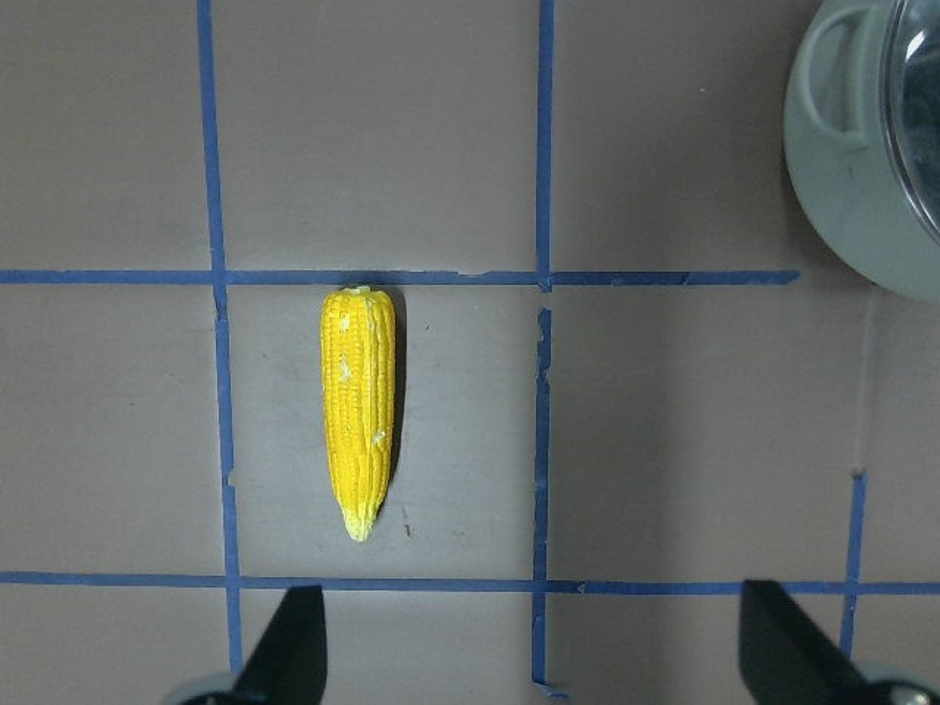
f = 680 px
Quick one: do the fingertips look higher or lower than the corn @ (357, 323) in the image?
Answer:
lower
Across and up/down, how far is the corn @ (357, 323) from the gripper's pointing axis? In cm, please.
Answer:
left by 9.2, then up by 4.5
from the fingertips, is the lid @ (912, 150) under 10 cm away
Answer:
no
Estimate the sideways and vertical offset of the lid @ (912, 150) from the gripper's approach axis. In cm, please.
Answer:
right by 21.5, then up by 14.2
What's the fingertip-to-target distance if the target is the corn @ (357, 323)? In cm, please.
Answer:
31.7
